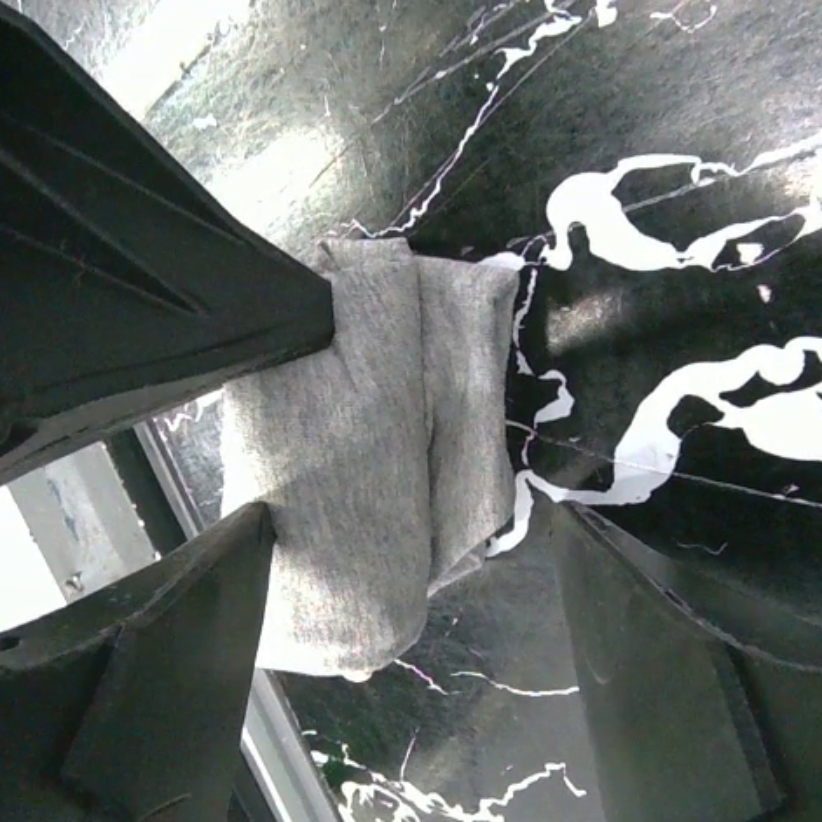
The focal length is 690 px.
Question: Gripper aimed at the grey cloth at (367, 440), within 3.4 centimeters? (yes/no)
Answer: Yes

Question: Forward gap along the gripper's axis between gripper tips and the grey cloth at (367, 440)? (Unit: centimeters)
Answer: 0.9 centimeters

